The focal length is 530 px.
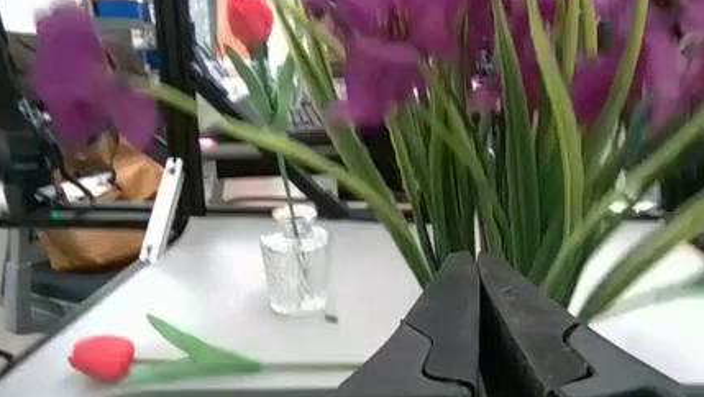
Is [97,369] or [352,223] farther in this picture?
[352,223]

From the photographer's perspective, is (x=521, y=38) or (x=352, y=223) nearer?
(x=521, y=38)

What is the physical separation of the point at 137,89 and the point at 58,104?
0.063 feet

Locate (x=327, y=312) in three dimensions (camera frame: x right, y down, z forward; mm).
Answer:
(-23, 117, 558)

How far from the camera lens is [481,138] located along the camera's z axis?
0.543ft

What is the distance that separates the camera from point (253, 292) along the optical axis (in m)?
0.612

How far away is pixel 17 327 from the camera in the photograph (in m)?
1.397

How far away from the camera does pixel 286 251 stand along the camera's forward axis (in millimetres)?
555

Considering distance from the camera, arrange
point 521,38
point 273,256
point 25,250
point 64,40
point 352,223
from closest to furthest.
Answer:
point 64,40 < point 521,38 < point 273,256 < point 352,223 < point 25,250

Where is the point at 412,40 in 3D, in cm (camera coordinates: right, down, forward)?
(1.8, -4.7, 15.5)

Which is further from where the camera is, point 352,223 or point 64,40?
point 352,223

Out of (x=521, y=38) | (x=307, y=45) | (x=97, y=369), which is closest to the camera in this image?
(x=521, y=38)

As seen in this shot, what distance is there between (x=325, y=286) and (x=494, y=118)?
0.444m

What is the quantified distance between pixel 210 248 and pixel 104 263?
0.780 meters

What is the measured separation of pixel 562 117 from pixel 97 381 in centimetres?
45.2

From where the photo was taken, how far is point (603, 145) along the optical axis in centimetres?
15.2

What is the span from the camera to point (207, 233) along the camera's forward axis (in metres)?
0.796

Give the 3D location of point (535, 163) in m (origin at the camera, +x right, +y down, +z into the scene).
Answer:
(0.057, -0.011, 0.157)

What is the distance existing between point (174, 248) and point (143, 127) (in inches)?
24.62

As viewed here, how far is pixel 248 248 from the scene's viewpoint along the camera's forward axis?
73.5 centimetres

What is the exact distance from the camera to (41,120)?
0.838 m

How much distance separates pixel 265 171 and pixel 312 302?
593mm

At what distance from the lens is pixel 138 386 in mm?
457
